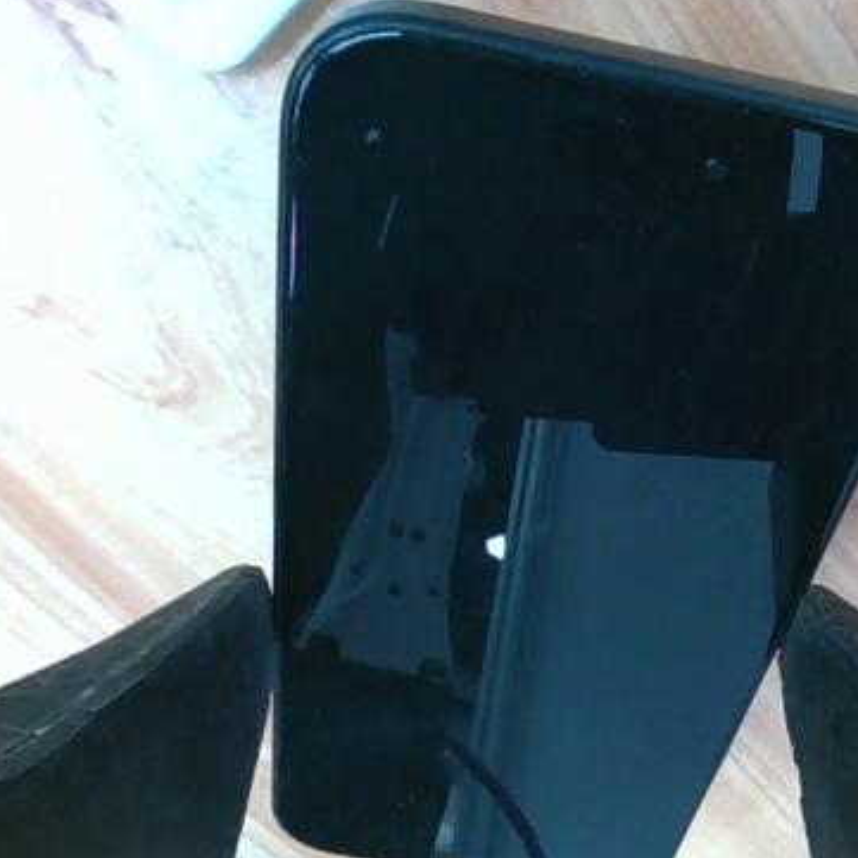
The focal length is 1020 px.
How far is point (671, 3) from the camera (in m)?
0.169
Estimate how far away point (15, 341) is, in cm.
18.9
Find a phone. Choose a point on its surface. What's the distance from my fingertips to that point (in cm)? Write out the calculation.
Where the fingertips would meet: pixel (526, 598), depth ≈ 14.9 cm
Phone: pixel (623, 243), depth ≈ 10.6 cm
Ahead = object depth - fingertip depth = 10.6 - 14.9 = -4.3 cm
Right of the fingertips ≈ 1.2 cm
Down from the fingertips ≈ -4.2 cm
Straight-line distance = √(ahead² + right² + down²) = √((-4.3)² + 1.2² + (-4.2)²) = 6.1 cm
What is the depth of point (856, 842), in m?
0.107
